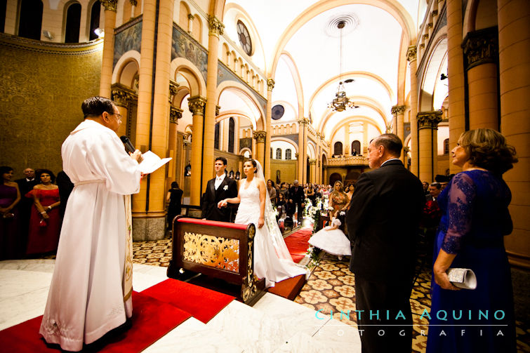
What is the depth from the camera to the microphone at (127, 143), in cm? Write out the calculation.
Edge pixels: (123, 135), (132, 153)
True size parallel to the image plane ≈ 18.1 cm
Size in pixels = √((132 - 123)² + (153 - 135)²) = 20 px
Focal length ≈ 200 px
Distance from the camera = focal length · true size / size in pixels = 200 · 18.1 / 20 = 181.0 cm
